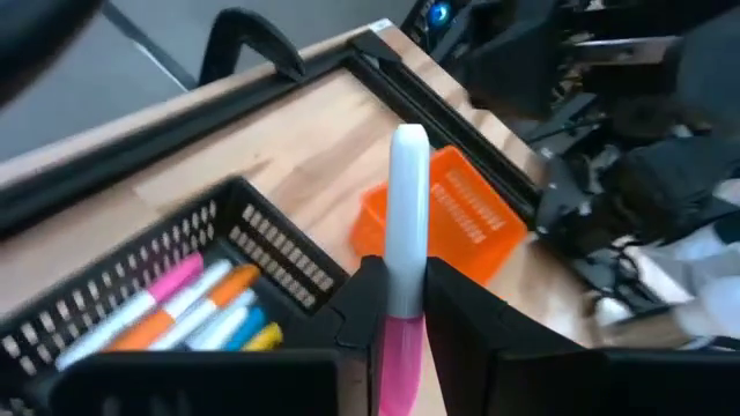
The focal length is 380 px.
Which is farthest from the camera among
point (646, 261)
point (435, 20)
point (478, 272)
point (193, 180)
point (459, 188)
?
point (435, 20)

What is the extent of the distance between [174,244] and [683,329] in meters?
0.47

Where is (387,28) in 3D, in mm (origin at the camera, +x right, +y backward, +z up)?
(24, -576, 283)

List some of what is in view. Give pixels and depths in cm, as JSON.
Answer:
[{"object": "marker", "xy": [407, 198], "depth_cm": 9.4}]

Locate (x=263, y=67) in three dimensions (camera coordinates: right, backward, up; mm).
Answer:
(-107, -365, 141)

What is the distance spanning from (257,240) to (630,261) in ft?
1.49

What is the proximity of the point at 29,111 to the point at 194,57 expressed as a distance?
0.62 meters

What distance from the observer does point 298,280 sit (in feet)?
0.82

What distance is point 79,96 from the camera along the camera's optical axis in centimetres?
119.4

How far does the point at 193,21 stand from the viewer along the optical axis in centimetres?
164.7

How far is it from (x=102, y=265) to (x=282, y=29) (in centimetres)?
206.8

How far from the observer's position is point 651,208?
37.7 cm

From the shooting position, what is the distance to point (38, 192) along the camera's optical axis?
8.28 inches

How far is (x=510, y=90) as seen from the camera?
0.15m

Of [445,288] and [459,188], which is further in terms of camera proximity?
[459,188]

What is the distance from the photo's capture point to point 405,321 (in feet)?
0.32

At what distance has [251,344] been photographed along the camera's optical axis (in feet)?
0.74

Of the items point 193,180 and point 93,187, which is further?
point 193,180
